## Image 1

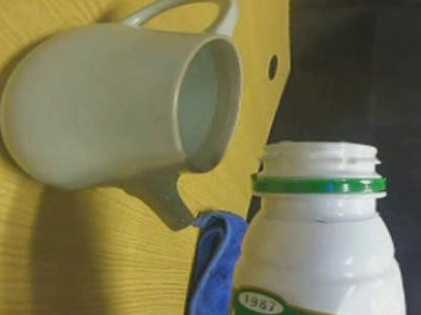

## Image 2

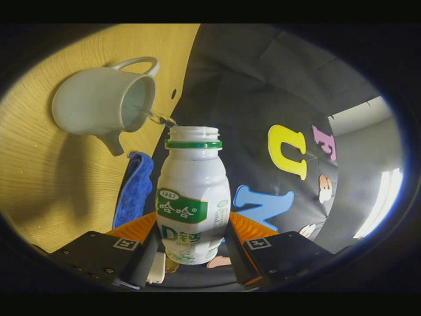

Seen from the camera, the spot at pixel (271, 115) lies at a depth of 23.3 inches.
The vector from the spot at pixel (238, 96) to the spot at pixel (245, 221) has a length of 24.9 inches.
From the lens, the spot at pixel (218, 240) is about 4.1 inches away.
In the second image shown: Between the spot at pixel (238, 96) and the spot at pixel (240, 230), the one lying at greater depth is the spot at pixel (238, 96).
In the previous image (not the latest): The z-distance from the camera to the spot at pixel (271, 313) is 3.0 inches.
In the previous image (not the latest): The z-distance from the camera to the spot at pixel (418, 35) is 20.1 inches.
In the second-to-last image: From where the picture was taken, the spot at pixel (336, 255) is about 2.9 inches away.
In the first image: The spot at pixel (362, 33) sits 22.0 inches from the camera.
